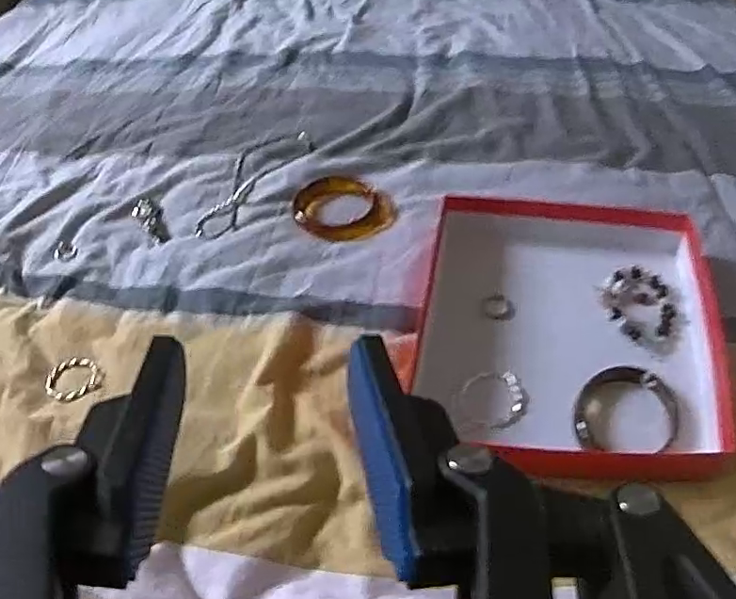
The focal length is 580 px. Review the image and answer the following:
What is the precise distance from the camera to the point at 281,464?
1.059 ft

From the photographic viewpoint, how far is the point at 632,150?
1.732 feet

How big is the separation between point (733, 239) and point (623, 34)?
0.473 meters

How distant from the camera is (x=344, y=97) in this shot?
632 millimetres

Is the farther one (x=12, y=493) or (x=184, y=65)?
(x=184, y=65)

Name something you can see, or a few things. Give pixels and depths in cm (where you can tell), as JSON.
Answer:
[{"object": "silver bracelet", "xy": [491, 398]}, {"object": "bead bracelet", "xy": [641, 306]}, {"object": "red box", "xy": [710, 309], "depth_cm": 35.4}, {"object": "dark bangle", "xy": [629, 406]}, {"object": "ring", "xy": [499, 306]}]

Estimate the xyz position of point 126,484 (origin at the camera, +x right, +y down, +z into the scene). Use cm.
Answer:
(-3.4, 2.9, 7.7)

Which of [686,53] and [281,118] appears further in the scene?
[686,53]

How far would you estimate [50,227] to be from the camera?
47.9cm

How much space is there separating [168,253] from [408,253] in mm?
196

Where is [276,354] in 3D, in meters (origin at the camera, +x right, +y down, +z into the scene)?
(-0.059, 0.037, 0.377)

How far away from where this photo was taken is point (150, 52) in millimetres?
760

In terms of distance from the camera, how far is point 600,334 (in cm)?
39.0

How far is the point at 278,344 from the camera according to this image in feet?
1.256

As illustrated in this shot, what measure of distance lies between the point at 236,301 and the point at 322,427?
0.421 ft

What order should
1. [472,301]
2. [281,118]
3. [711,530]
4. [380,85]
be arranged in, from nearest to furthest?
[711,530] < [472,301] < [281,118] < [380,85]

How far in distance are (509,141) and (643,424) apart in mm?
319

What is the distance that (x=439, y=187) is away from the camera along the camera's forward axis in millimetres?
509
